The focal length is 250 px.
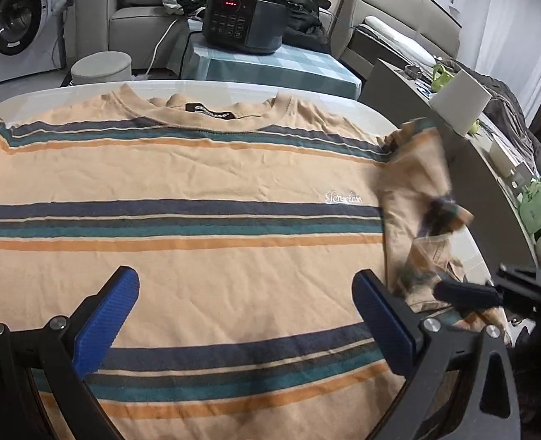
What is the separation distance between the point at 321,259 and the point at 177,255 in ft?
0.38

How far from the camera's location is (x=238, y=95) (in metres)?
0.33

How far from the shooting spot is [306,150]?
288 mm

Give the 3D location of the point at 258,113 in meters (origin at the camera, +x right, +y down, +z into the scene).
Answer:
(-0.013, -0.138, 0.306)

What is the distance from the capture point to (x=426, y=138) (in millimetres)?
267

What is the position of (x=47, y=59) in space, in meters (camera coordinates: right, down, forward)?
(-1.437, -1.018, 0.891)

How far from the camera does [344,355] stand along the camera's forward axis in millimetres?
164

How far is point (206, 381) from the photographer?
0.422 feet

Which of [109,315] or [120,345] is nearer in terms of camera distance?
[109,315]

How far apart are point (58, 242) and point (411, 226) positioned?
334 mm

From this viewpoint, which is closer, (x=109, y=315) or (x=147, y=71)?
(x=109, y=315)

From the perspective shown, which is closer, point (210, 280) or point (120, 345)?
point (120, 345)

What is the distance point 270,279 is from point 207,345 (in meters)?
0.07

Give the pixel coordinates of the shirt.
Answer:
(177, 184)

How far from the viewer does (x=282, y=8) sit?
1.982 ft

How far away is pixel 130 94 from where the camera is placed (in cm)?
24.5

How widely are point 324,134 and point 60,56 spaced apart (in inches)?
70.93

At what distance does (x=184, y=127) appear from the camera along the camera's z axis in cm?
25.0
